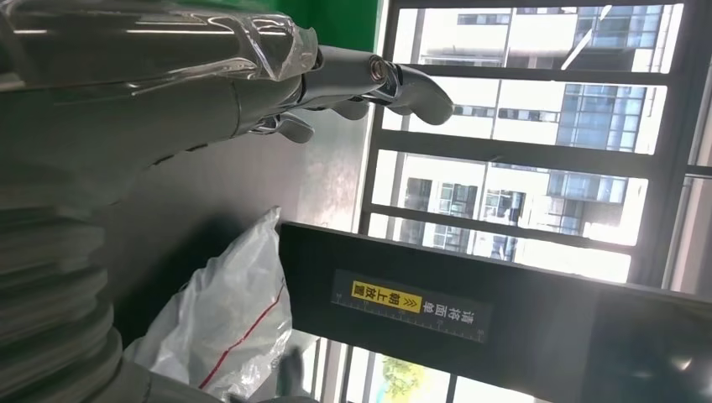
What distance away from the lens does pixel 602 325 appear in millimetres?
348

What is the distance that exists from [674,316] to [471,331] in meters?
0.181

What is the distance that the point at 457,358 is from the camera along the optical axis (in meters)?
0.388

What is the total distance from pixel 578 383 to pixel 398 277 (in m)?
0.203

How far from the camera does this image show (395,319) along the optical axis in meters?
0.409

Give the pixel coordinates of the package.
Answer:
(227,323)

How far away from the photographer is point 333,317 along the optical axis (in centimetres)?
43.8

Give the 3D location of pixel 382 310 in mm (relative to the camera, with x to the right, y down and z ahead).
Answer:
(30, 128, 415)

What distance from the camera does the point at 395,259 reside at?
41.4 centimetres

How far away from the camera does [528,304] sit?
37.0 cm

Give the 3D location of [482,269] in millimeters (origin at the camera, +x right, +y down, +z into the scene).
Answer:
(134, 75, 385)

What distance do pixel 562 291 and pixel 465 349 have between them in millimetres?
116

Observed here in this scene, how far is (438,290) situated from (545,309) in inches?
4.21

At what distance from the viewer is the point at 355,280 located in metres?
0.429

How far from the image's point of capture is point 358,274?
0.428 meters
